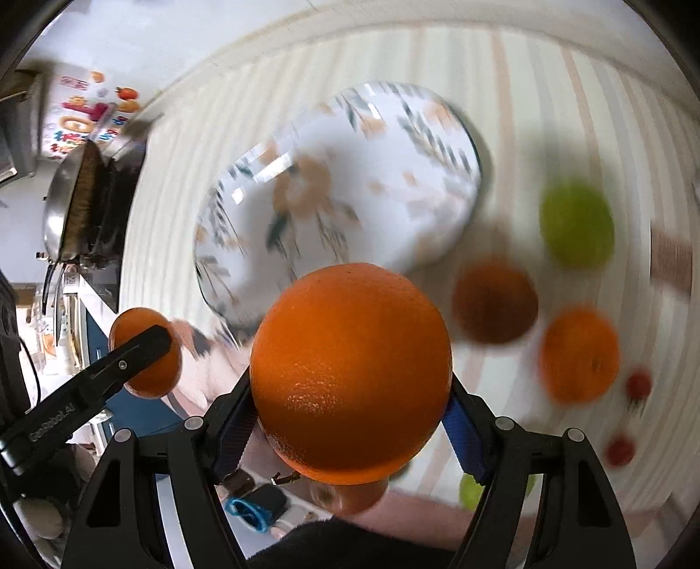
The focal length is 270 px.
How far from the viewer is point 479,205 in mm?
170

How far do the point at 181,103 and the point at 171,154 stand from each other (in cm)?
13.6

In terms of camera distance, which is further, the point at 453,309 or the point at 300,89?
the point at 300,89

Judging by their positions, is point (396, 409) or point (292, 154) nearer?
point (396, 409)

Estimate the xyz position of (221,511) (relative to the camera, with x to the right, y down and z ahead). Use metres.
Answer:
(-0.029, 0.049, 0.042)

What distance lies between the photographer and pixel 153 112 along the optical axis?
1.273ft

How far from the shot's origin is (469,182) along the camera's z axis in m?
0.165

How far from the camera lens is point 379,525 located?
0.201 metres

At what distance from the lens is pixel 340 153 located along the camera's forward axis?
20.7 cm

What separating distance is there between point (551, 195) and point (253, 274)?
0.259 meters

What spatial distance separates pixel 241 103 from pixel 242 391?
369 mm

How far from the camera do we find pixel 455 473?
6.92 inches

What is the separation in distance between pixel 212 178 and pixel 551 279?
0.372 meters

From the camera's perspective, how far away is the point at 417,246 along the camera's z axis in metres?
0.180

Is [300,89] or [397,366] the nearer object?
[397,366]

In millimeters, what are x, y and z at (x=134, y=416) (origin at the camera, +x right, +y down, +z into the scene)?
(-1168, 652, 1024)

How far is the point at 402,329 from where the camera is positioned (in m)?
0.076
